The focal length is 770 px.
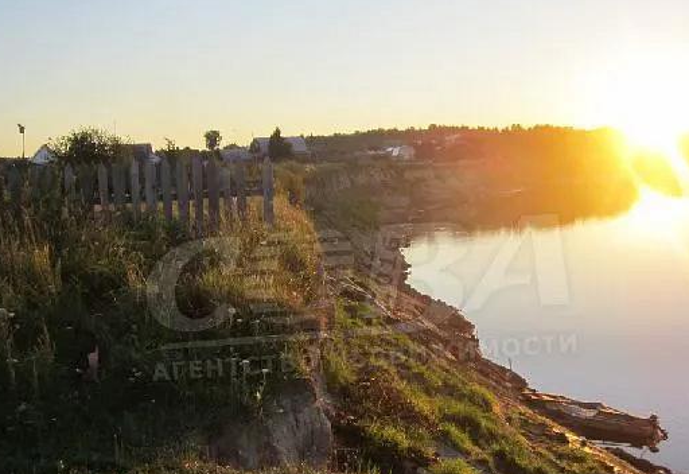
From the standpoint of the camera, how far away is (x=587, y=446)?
13808mm

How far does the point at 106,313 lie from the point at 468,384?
664 centimetres

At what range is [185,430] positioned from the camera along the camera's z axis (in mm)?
7165

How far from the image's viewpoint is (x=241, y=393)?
779cm

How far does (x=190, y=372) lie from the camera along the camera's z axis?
799 cm

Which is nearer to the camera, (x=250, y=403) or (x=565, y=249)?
(x=250, y=403)

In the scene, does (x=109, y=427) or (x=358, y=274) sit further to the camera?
(x=358, y=274)

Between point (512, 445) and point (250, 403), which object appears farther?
point (512, 445)

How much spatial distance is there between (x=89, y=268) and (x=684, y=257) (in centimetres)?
3730

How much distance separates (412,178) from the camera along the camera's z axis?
242 ft

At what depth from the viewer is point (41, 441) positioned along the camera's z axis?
21.6 ft

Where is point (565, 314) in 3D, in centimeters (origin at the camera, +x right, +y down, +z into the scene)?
(824, 288, 2816)

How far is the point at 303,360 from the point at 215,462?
206cm

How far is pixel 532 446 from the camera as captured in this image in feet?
39.2

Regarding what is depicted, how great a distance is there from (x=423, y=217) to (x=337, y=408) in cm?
5248

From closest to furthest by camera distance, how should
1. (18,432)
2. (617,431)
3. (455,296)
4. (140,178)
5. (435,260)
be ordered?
(18,432), (140,178), (617,431), (455,296), (435,260)

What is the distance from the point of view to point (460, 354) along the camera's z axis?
57.2 feet

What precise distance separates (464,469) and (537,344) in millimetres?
16497

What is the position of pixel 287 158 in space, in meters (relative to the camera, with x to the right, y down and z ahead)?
(-5.03, -6.94, 68.10)

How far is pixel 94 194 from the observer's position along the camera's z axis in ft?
43.1

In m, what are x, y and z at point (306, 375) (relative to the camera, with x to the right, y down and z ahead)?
(-0.42, 1.51, 8.33)

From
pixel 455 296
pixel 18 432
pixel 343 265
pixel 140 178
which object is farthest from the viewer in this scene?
pixel 455 296

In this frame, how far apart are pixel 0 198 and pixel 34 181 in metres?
1.48
